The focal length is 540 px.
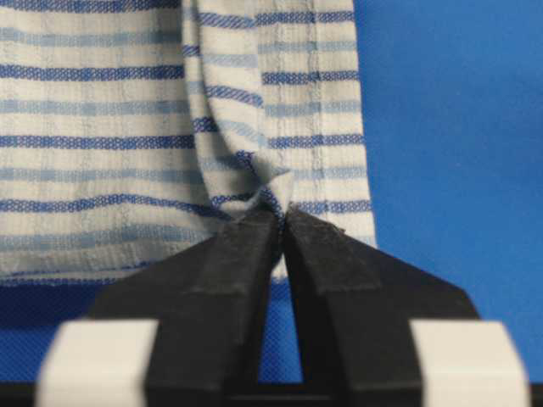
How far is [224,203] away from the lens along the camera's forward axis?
18.6 centimetres

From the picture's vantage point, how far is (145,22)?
204 millimetres

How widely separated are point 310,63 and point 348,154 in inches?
1.55

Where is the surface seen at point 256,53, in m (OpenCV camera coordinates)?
(-0.002, -0.054, 0.201)

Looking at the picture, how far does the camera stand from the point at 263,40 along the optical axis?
0.687ft

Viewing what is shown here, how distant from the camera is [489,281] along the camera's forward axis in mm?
202

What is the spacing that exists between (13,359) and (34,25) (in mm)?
121

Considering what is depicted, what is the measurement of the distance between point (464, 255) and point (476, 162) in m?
0.040

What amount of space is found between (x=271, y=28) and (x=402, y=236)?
0.095 metres

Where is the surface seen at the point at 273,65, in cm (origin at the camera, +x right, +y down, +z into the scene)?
(0.5, -5.2, 20.8)

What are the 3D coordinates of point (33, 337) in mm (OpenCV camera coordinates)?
(-77, 46, 181)

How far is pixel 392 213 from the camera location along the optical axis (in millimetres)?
205

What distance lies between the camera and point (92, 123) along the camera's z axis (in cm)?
19.9

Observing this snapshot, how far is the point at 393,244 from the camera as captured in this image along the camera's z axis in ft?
0.662

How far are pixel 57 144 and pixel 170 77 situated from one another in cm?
4.8

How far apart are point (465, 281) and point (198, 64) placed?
127mm

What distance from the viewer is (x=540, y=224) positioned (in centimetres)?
21.2

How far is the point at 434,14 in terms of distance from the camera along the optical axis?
23.5 centimetres
